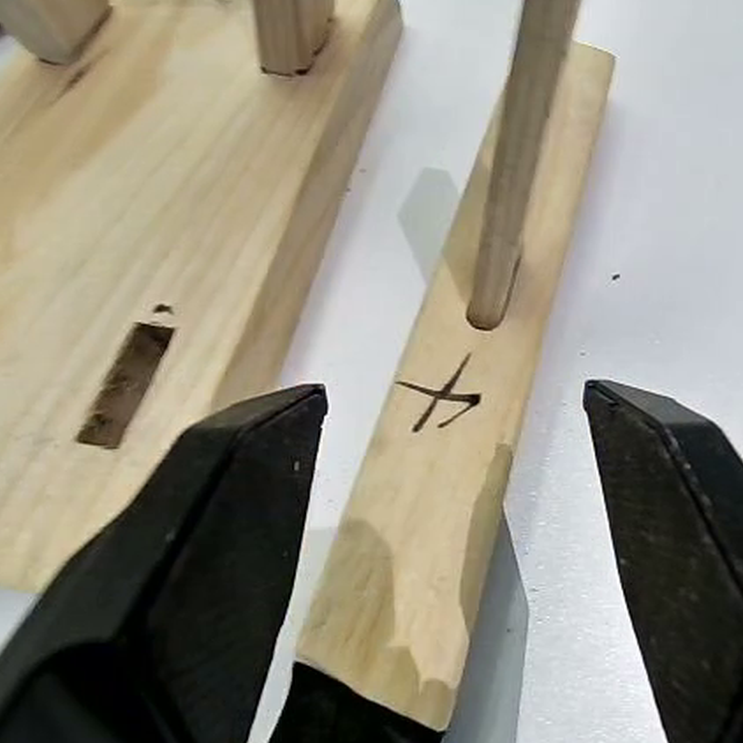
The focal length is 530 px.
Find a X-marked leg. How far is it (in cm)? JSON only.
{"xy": [439, 500], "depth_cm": 12.5}
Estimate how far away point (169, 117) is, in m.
0.19
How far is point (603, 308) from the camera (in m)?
0.17
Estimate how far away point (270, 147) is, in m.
0.18
